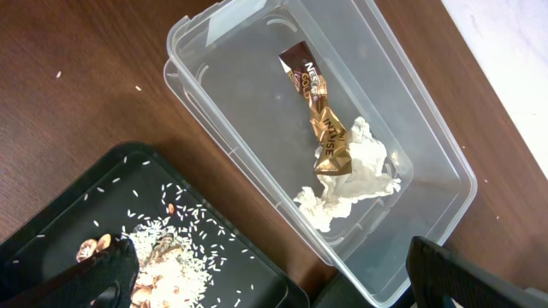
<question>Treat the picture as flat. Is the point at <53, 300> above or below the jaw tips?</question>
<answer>below</answer>
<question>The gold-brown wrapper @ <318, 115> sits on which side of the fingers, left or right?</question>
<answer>right</answer>
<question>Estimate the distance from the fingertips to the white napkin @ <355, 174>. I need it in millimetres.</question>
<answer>~266 millimetres</answer>
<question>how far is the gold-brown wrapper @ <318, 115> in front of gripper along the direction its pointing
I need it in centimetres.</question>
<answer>~23.9 centimetres</answer>
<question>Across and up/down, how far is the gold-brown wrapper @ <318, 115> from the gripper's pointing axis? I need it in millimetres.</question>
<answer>52 millimetres to the right, 30 millimetres down</answer>
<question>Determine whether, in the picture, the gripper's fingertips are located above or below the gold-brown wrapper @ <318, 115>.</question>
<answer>below</answer>
